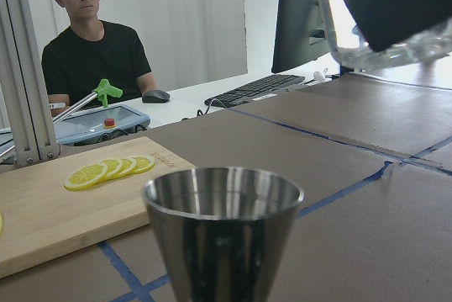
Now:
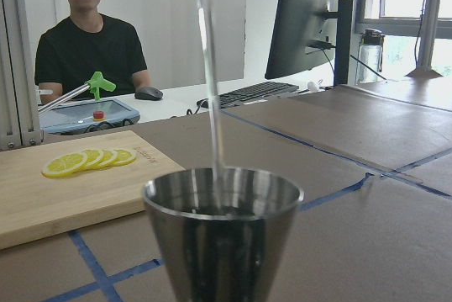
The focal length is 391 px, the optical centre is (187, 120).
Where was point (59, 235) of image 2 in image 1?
[89, 248]
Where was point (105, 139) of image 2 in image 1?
[121, 147]
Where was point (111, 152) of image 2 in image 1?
[130, 160]
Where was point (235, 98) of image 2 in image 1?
[243, 94]
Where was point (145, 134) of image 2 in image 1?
[160, 139]
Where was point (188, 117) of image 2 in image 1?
[200, 118]
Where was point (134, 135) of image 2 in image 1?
[150, 140]
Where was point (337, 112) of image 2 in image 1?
[347, 101]
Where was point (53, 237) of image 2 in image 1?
[83, 250]
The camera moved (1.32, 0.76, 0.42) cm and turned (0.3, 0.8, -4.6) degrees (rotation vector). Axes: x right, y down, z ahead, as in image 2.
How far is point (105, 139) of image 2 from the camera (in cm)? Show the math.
In image 1: (121, 147)
Lens distortion: small
Corrected for the turn = (121, 147) rotated by (-0.3, -0.8, 4.6) degrees = (113, 144)
Disparity in x = 113 - 105 = 8 px, too small to triangulate
Depth by eye: about 62.6 cm
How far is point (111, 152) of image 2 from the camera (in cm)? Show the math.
In image 1: (130, 160)
Lens distortion: small
Corrected for the turn = (130, 160) rotated by (-0.3, -0.8, 4.6) degrees = (121, 157)
Disparity in x = 121 - 111 = 10 px
Pixels from centre = 121 - 187 = -66 px
Depth = (focal length * move right - pixels from centre * move ahead) / disparity = (391 * 1.32 - (-66) * 0.42) / 10 = (516.12 - (-27.72)) / 10 = 543.84 / 10 = 54.4 cm
